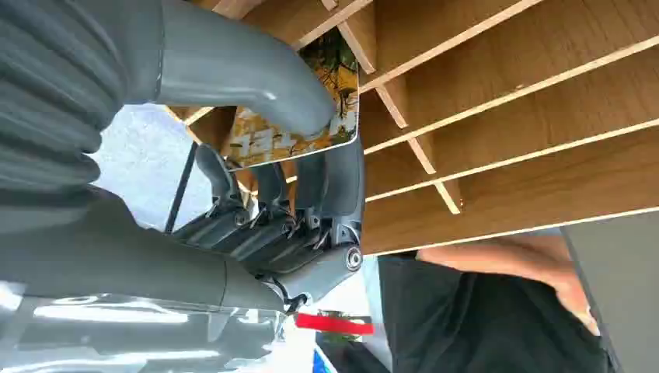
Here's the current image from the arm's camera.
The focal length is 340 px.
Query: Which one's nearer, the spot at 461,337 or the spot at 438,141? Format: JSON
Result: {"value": "spot at 438,141"}
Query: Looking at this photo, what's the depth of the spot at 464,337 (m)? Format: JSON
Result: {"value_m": 0.616}
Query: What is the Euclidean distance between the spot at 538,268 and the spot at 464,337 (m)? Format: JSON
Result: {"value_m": 0.185}
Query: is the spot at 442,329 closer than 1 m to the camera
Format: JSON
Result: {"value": true}
